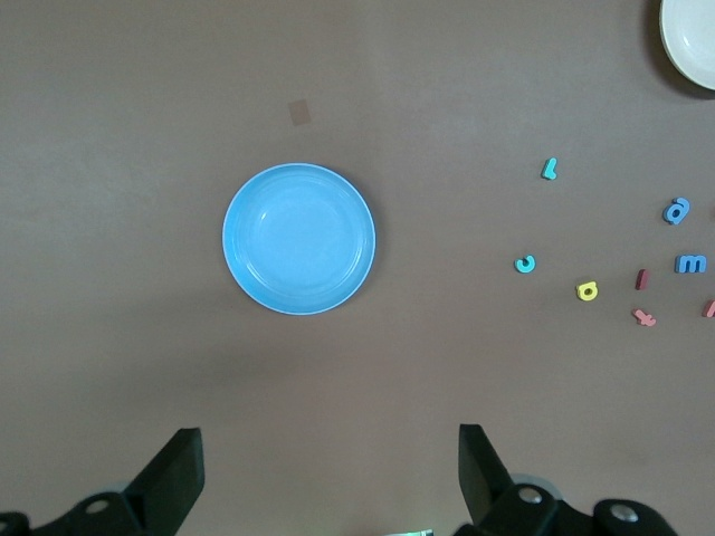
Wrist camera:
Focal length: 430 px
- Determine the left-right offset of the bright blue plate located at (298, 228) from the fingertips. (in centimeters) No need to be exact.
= 7 to the left
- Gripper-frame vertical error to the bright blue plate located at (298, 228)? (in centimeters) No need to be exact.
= 8 up
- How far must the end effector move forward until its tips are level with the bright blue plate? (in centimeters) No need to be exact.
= 42
